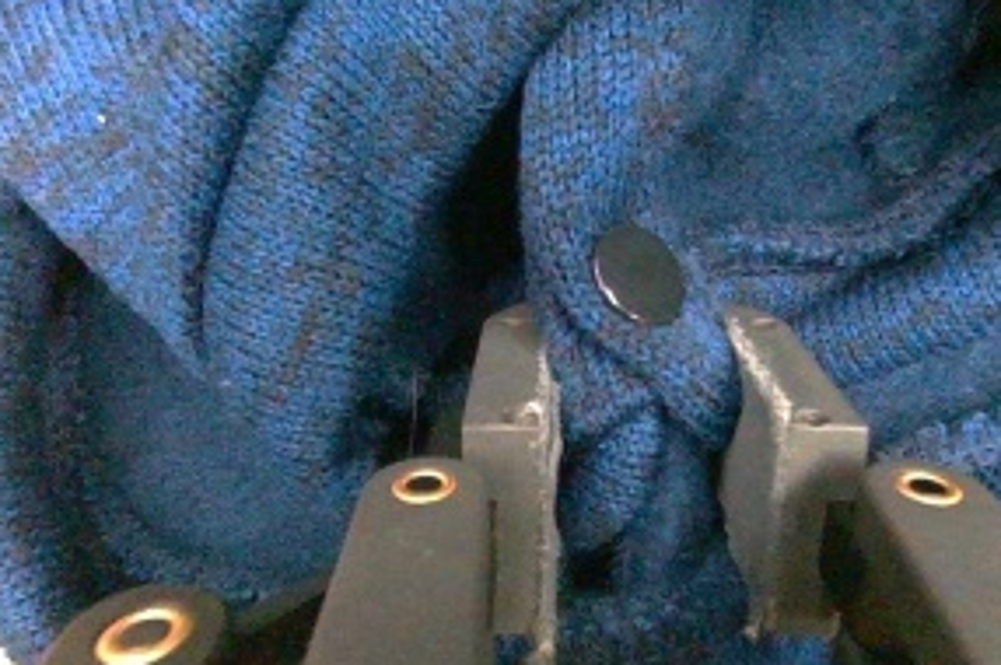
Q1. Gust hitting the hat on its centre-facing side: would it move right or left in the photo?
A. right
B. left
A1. B

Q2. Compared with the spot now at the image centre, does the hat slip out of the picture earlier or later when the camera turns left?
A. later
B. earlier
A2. A

